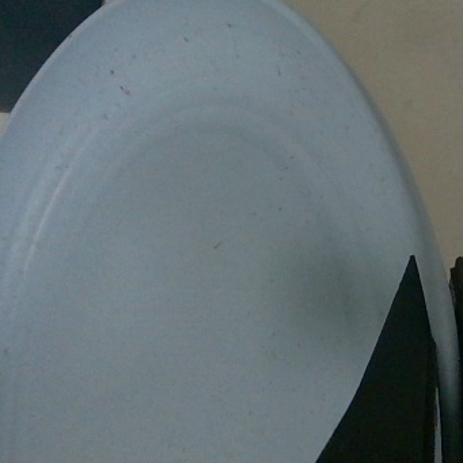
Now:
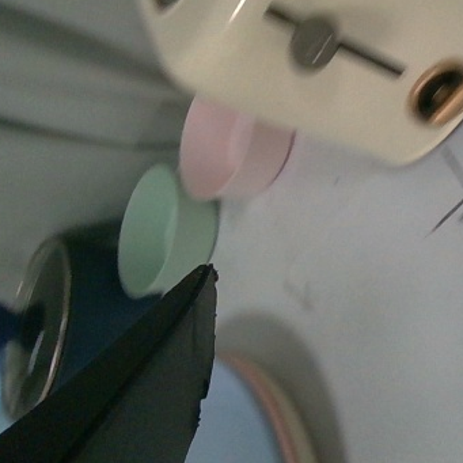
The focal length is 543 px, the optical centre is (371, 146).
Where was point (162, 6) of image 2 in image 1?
out of view
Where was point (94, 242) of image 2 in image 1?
out of view
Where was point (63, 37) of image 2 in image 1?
out of view
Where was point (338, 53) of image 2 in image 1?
out of view
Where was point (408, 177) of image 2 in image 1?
out of view
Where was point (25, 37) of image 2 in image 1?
out of view
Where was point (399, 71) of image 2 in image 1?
out of view
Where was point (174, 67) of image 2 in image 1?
out of view
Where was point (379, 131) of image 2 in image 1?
out of view
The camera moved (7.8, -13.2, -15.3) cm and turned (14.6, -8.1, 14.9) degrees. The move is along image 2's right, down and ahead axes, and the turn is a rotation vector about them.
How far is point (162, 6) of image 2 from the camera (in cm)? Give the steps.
Match in image 1: out of view, so can't triangulate
Depth by eye ≈ 26.9 cm
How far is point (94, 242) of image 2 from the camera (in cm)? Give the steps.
Match in image 1: out of view, so can't triangulate
Depth by eye ≈ 54.6 cm
